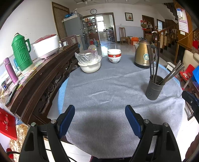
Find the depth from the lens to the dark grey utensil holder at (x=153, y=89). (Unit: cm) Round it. 26 cm
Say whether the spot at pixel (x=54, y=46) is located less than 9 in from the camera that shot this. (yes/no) No
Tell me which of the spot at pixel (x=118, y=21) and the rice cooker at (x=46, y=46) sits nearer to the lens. The rice cooker at (x=46, y=46)
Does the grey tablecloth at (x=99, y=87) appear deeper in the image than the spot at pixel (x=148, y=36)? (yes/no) No
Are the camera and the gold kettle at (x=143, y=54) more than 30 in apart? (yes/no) No
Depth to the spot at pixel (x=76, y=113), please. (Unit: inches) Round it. 12 in
